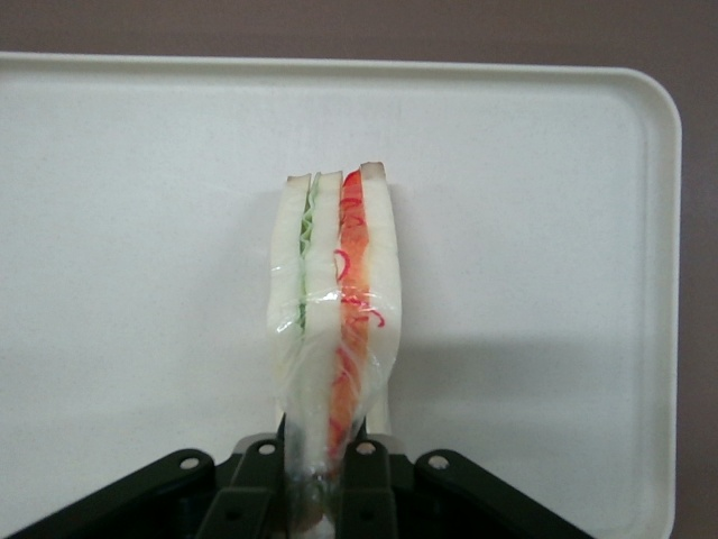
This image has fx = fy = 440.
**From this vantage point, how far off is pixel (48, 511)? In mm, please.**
Approximately 224 mm.

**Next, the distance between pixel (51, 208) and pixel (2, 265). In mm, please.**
Approximately 38 mm.

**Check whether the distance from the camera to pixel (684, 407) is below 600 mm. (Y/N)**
Y.

